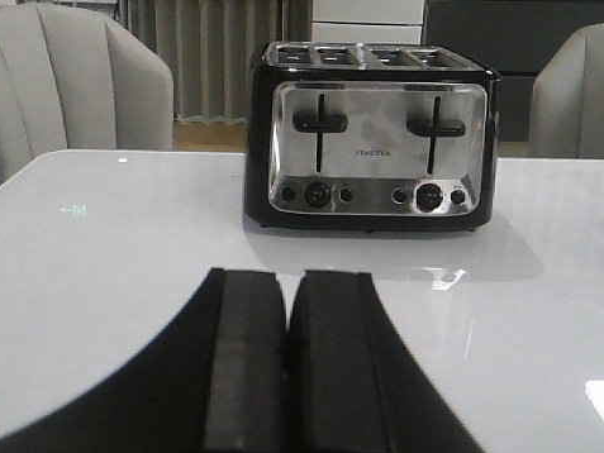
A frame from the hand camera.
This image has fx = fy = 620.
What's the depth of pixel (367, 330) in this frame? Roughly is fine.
98 millimetres
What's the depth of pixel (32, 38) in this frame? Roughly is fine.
1500 millimetres
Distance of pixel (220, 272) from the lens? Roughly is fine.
118 millimetres
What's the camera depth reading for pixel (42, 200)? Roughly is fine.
721 millimetres
